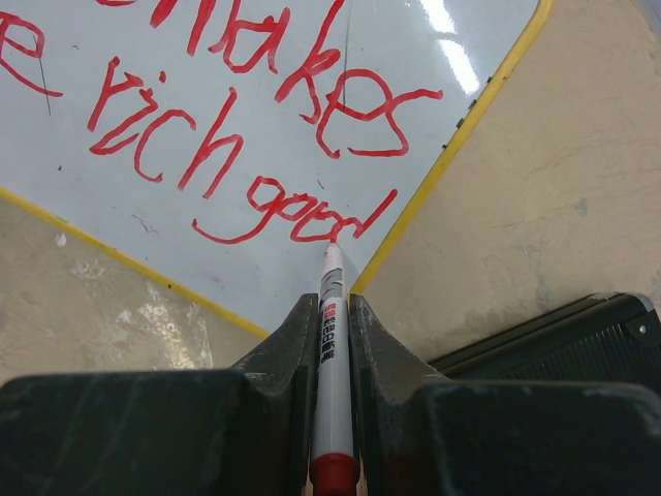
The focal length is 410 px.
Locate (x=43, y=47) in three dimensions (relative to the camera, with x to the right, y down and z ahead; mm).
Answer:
(-136, -95, 185)

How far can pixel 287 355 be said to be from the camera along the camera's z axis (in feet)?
0.290

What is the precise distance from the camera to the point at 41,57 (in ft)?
0.613

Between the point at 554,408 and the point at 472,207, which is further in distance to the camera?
the point at 472,207

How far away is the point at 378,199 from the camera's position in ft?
0.624

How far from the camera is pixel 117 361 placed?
30.8 cm

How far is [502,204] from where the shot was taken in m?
0.369

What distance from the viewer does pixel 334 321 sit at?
0.128m

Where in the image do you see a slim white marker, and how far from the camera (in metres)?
(331, 352), 0.113 metres

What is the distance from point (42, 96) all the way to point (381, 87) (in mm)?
163

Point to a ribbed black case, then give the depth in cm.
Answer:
(578, 331), 30.3 cm

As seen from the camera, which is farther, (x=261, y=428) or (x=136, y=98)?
(x=136, y=98)

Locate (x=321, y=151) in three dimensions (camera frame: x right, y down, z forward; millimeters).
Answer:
(-8, -47, 186)

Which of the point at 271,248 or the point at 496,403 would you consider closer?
the point at 496,403

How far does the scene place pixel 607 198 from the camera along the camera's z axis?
38.6 cm

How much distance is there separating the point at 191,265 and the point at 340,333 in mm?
124

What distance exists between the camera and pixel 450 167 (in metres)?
0.365

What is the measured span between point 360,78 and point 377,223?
65mm

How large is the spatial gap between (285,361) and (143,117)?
160 millimetres
